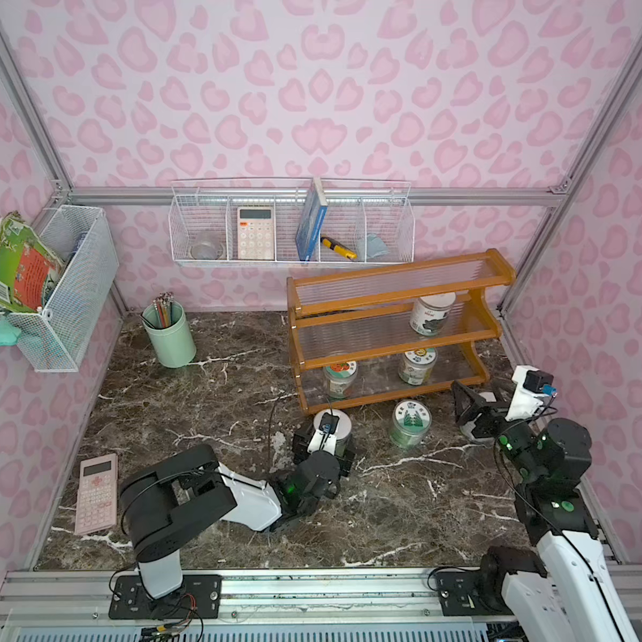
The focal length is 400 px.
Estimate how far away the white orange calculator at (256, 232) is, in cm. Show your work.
Real span ≈ 12.5 cm
Edges: (256, 205), (256, 258)
Apparent span = 258 − 205 = 53 px
Distance from the camera = focal length × real span ÷ apparent span = 400 × 12.5 ÷ 53 = 94.3 cm
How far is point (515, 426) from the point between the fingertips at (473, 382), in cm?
11.9
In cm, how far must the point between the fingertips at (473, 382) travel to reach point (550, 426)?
19.0
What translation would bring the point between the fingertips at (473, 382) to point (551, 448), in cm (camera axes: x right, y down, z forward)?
2.2, 7.2, -19.4
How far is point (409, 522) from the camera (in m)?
0.837
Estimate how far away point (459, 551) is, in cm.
80.1
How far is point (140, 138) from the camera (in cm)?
88.3
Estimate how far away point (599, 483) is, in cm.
89.5
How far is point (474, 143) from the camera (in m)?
0.903
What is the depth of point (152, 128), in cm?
87.4
